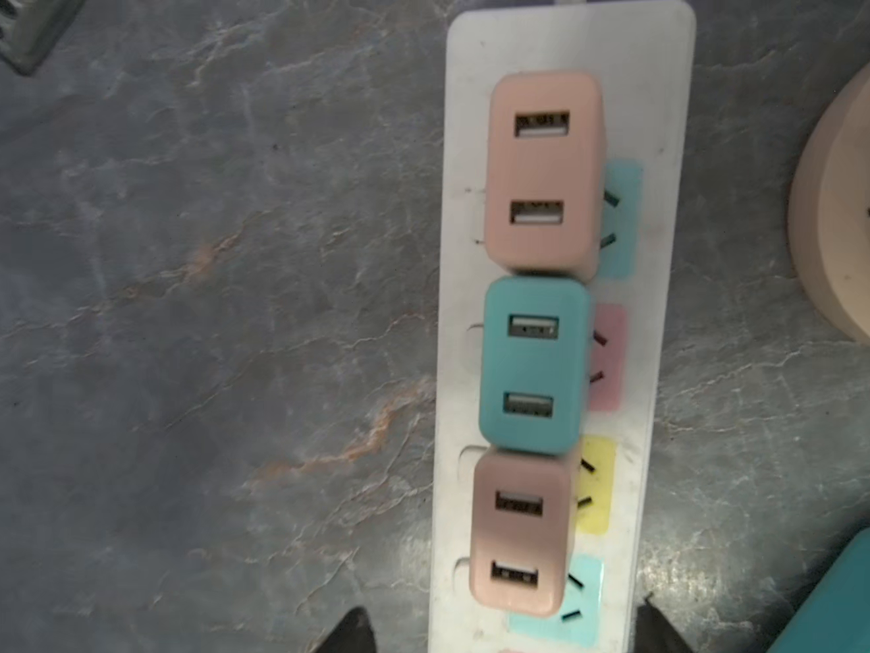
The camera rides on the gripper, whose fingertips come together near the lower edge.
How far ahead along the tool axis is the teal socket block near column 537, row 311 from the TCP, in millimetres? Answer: 43 mm.
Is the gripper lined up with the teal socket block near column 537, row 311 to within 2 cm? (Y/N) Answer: N.
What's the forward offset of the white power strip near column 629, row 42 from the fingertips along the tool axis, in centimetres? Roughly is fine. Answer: 10 cm.
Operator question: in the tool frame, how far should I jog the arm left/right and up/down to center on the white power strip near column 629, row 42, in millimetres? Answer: 40 mm to the right, then 116 mm up.
